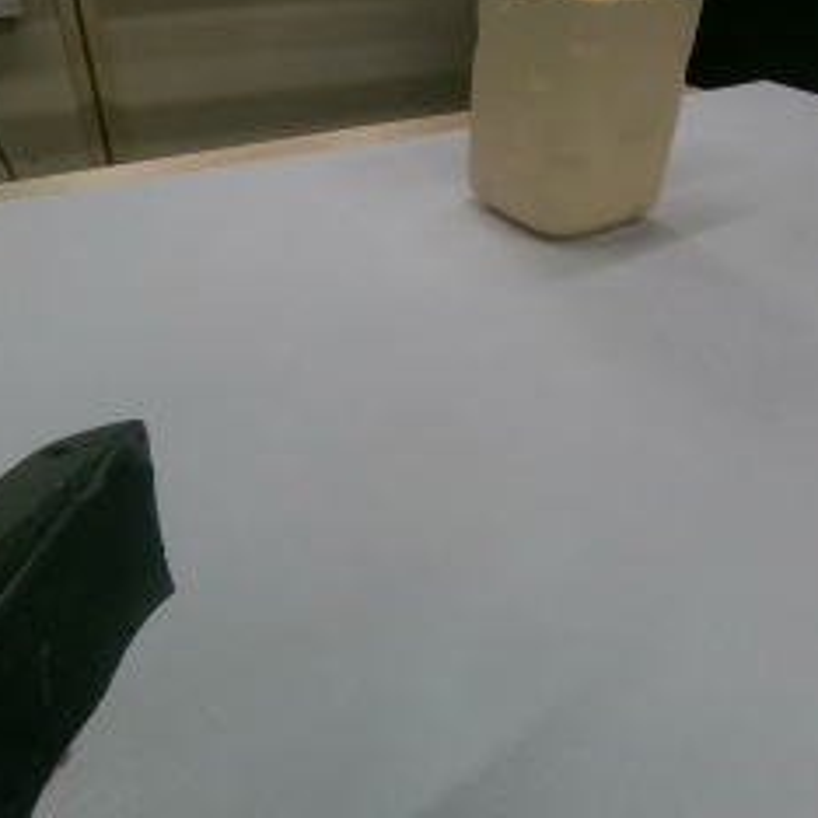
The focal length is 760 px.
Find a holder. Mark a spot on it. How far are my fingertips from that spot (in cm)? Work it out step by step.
Where the fingertips would meet: pixel (502, 449), depth ~ 11.4 cm
Holder: pixel (585, 92), depth ~ 32.5 cm
Ahead = object depth - fingertip depth = 32.5 - 11.4 = 21.1 cm
Right of the fingertips ~ 5.4 cm
Down from the fingertips ~ -13.9 cm
Total distance = sqrt(ahead**2 + right**2 + down**2) = sqrt(21.1**2 + 5.4**2 + (-13.9)**2) = 25.8 cm
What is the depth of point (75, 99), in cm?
133.3
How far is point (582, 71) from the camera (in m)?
0.320
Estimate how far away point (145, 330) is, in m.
0.291
